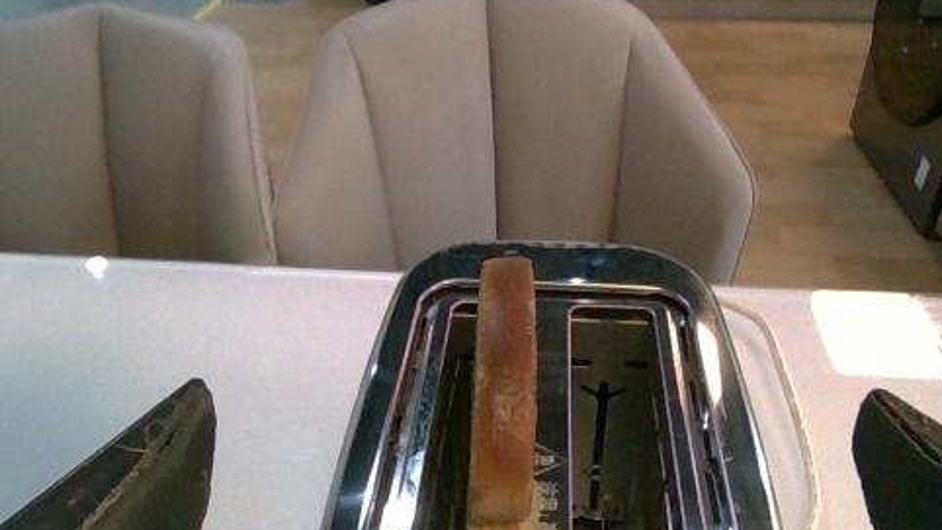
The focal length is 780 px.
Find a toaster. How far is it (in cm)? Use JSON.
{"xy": [628, 351], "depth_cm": 36.5}
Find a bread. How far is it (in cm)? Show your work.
Pixel: (505, 354)
Edge pixels: (471, 425), (533, 428)
Size in the image = sqrt((533 - 471)^2 + (428 - 425)^2) = 62 px
Actual size ≈ 2.0 cm
Depth = focal length * actual size / size in the image = 780 * 2.0 / 62 = 25.2 cm
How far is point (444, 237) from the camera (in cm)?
89.1
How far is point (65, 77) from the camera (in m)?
0.835
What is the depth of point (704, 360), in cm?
32.7
